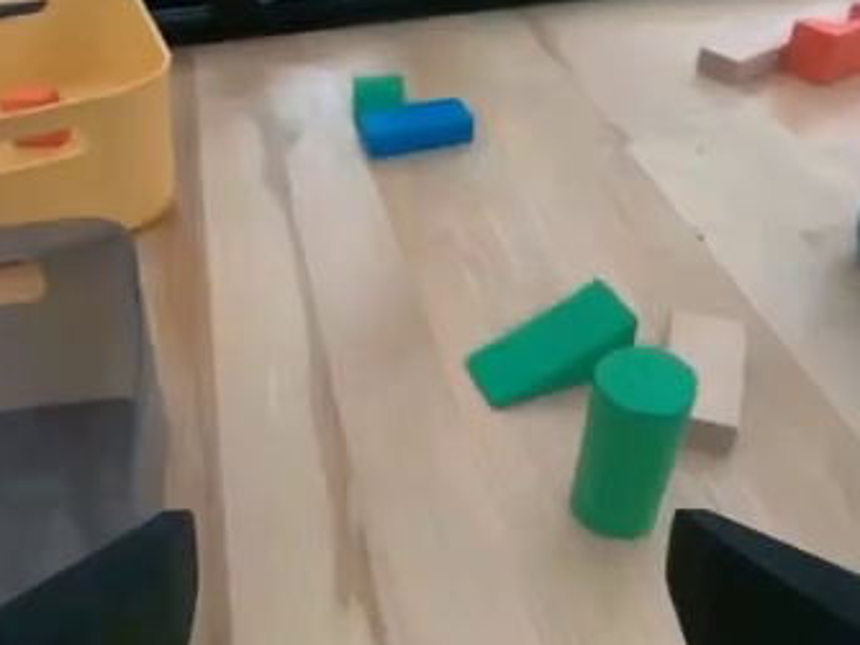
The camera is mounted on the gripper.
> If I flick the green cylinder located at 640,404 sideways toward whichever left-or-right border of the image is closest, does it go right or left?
right
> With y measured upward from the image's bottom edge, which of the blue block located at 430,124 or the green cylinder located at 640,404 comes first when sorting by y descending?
the blue block
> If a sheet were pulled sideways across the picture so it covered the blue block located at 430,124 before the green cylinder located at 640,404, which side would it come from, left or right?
left
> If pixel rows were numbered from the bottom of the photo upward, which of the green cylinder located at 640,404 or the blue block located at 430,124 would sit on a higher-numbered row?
the blue block
